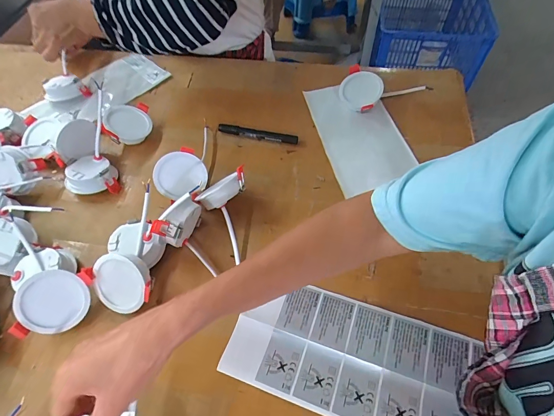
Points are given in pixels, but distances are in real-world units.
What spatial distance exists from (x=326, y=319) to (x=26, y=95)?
696mm

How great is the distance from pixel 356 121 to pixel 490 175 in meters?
0.352

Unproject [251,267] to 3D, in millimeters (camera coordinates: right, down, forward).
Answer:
(-23, 52, 293)

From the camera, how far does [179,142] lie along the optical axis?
575 mm

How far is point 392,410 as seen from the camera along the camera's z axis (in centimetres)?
34.1

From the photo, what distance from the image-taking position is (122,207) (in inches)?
19.57

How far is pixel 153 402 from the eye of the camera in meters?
0.355

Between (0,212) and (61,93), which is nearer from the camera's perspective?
(0,212)

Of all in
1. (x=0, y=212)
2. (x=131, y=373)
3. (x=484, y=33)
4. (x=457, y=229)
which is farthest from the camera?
(x=484, y=33)

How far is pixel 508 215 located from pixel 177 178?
1.279 feet

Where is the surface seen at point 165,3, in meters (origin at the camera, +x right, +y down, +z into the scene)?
(-0.160, -0.295, 0.484)

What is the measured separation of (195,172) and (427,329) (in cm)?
35.8

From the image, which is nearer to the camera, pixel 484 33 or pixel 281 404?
pixel 281 404

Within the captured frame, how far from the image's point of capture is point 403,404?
34.3cm

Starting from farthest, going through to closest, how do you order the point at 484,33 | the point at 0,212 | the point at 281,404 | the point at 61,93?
the point at 484,33 → the point at 61,93 → the point at 0,212 → the point at 281,404

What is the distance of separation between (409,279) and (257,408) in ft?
0.767

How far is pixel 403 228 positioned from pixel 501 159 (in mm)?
96

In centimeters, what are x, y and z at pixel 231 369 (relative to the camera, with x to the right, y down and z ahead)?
(-5.0, 17.6, 36.8)

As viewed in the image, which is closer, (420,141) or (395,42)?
(420,141)

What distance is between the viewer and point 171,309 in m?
0.263

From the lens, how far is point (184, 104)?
0.615 m

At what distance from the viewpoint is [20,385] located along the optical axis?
368 millimetres

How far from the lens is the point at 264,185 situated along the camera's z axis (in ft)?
1.670
